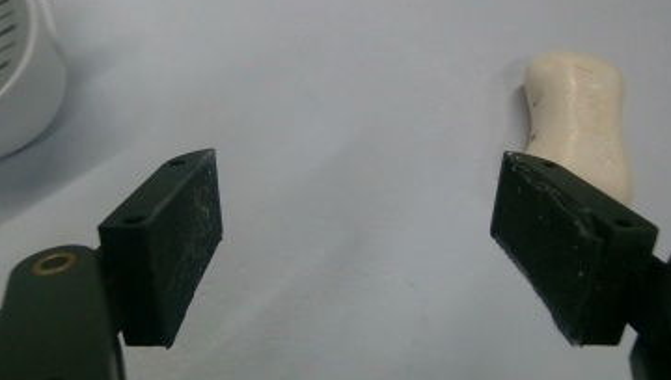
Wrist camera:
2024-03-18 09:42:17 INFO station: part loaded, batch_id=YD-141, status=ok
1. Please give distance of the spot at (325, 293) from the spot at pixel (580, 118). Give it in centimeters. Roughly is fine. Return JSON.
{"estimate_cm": 14}
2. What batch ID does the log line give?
YD-141
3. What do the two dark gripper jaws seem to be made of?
Black plastic or rubber
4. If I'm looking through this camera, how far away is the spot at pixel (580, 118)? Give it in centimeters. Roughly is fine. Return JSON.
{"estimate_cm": 19}
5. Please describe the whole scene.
Two black gripper jaws are held apart over a plain, pale grey surface. A smooth cream-coloured object with a narrower middle lies near the right side, partly hidden by one jaw. Part of a rounded white object with dark slots shows in the top left corner.
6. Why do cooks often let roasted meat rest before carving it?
Resting helps the meat keep more of its juices when it is cut.
